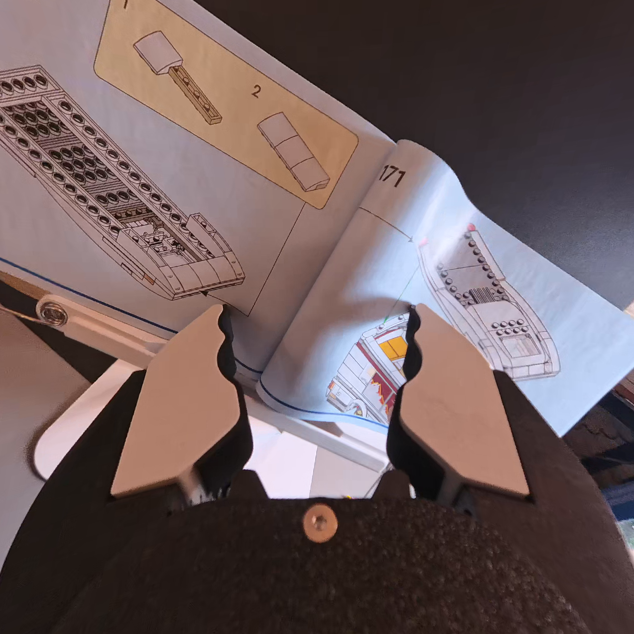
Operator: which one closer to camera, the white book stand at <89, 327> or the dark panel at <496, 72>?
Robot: The dark panel
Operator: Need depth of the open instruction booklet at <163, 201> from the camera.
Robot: Around 12.1 cm
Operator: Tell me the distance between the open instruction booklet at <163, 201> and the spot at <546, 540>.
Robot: Around 15.4 cm
